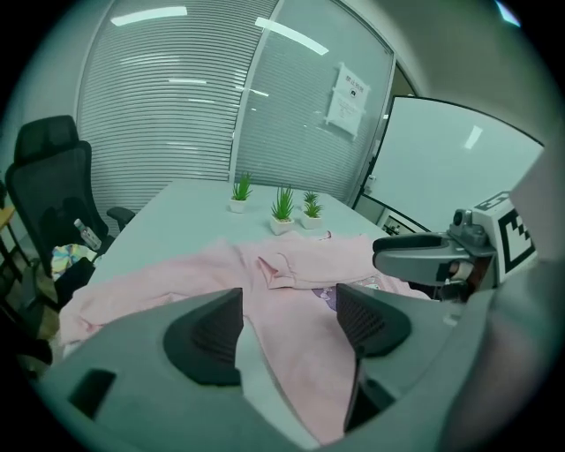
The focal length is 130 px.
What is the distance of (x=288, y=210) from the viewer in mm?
357

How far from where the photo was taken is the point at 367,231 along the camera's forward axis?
53.7 centimetres

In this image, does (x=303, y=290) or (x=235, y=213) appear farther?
(x=235, y=213)

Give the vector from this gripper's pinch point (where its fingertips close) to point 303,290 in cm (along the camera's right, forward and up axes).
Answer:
(2.4, 11.7, -6.9)

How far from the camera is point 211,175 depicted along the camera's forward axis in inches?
26.99

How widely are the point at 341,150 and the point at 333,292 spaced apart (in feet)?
3.436

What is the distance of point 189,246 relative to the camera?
0.246 meters

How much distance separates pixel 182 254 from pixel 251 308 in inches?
6.92

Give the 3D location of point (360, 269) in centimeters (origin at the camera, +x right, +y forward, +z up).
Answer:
(18.6, 29.7, -11.6)

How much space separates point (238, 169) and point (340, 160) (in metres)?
0.781

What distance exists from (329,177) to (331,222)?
640mm

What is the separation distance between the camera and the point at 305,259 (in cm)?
28.9

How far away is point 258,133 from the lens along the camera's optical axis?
26.33 inches

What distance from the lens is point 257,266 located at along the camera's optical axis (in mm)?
244

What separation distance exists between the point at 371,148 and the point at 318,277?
1310 mm

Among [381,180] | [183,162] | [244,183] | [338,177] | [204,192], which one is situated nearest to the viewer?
[244,183]

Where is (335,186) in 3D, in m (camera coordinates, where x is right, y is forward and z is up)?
(0.437, 1.104, 0.321)

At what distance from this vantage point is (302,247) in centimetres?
33.0

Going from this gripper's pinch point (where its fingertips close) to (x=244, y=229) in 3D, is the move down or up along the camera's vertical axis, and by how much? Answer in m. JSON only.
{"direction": "up", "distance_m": 0.035}

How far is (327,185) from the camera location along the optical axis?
3.482 feet

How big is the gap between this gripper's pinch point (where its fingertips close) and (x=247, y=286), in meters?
0.123

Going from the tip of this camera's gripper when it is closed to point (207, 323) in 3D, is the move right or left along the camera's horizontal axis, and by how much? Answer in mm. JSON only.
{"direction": "left", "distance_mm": 44}

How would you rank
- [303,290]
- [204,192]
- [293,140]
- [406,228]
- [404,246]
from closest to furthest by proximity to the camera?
[404,246], [303,290], [204,192], [293,140], [406,228]

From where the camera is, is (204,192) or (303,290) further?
(204,192)

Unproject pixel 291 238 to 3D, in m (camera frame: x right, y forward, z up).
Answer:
(0.016, 0.354, -0.042)

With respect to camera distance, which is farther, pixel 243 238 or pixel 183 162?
pixel 183 162

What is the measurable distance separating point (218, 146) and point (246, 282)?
0.732m
